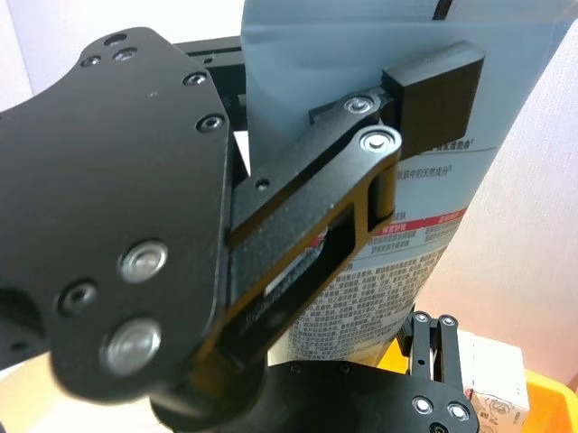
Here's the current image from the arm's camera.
(1) Is the camera more than 3 centimetres away from pixel <453, 79>?
Solution: Yes
(2) What's the depth to pixel <180, 67>? No need to be exact.
Solution: 7 centimetres
(3) Estimate how far from the lens pixel <348, 369> is. No need to be exact.
Solution: 12 centimetres
(4) Can you tell how far pixel <489, 350> is from the camera? No need to be exact.
Solution: 29 centimetres
(5) depth of pixel <427, 228>
No need to be exact.
Solution: 10 centimetres
